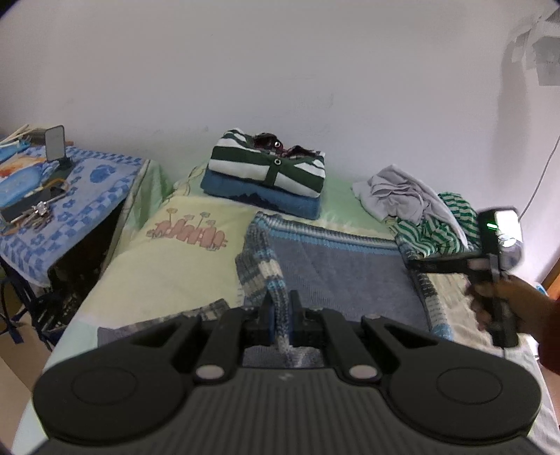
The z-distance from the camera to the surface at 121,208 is forty-eight centimetres.
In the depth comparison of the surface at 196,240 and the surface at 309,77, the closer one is the surface at 196,240.
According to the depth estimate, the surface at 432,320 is thirty-three centimetres from the camera.
